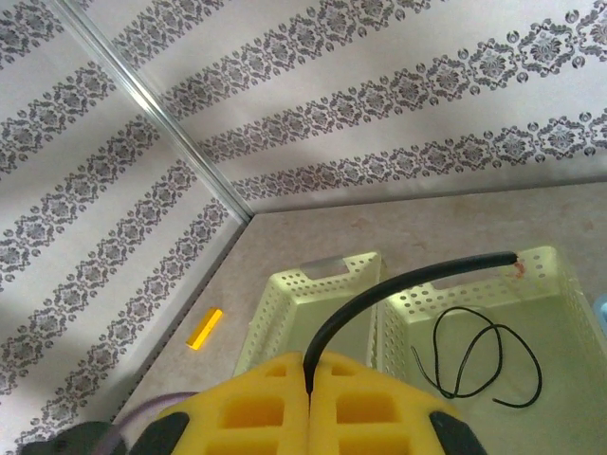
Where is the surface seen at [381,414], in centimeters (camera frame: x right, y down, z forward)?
(1.5, 3.5, 7.1)

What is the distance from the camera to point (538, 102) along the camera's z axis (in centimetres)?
49.4

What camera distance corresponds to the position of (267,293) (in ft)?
2.039

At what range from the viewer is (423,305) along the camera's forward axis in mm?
496

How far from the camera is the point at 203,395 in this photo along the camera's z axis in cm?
7.0

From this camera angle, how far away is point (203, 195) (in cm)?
97.3

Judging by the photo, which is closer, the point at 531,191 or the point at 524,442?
the point at 524,442

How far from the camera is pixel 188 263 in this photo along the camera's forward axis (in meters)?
0.937

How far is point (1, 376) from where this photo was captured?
2.161ft

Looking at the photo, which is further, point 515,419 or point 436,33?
point 436,33

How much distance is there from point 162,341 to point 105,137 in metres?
0.471

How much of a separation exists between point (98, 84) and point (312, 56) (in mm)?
489

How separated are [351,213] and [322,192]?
9.7cm

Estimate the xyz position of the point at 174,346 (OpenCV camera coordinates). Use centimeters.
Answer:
(-27.7, 24.6, 79.3)

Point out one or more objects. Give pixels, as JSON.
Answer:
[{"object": "black cable", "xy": [398, 289]}]

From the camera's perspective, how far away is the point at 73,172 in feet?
2.456

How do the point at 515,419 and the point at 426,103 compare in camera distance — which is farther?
the point at 426,103

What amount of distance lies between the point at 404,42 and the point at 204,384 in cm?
64.1
